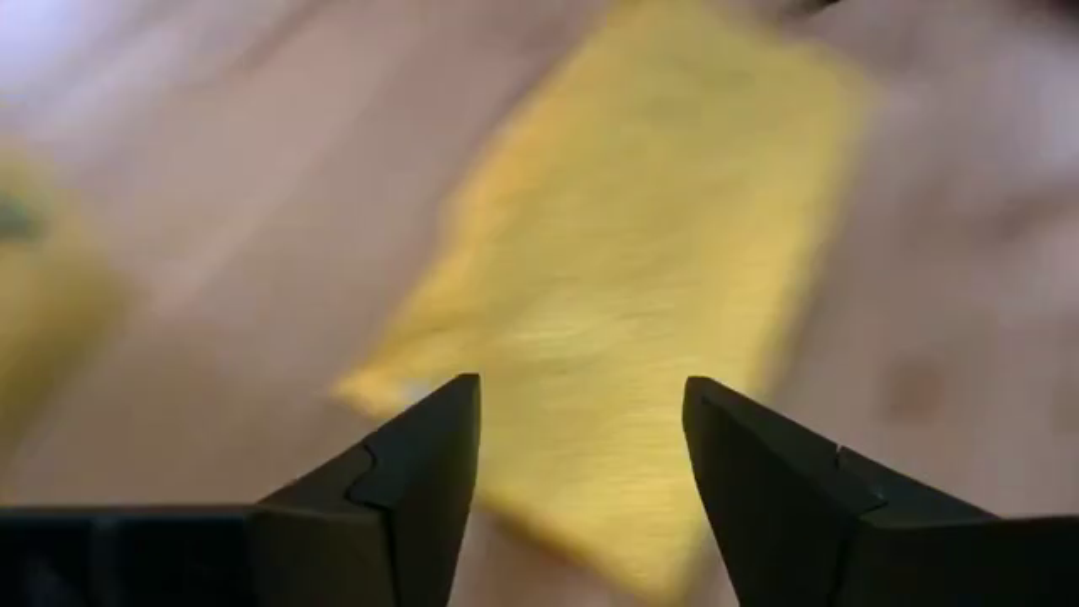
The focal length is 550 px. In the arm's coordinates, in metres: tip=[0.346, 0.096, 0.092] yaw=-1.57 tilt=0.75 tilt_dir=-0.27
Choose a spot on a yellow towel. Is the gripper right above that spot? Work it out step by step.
Yellow towel: at (616, 284)
Spot straight below the gripper: (501, 461)
Error right in the image: about 0.050 m
Error up in the image: about 0.078 m
Image right, in the arm's axes = (cos(yaw), sin(yaw)) = (cos(-1.57), sin(-1.57)) = (0.001, -1.000)
Image up, in the arm's axes = (-sin(yaw), cos(yaw)) = (1.000, 0.001)
Move = error right * image right + error up * image up = 0.050 * (0.001, -1.000) + 0.078 * (1.000, 0.001) = (0.078, -0.050) m
New position = tip + move = (0.346, 0.096) + (0.078, -0.050) = (0.424, 0.046) m
Length of the move = sqrt(0.078^2 + (-0.050)^2) = 0.093 m
Lined up (within 0.02 m)? 0.093 >= 0.02, so no
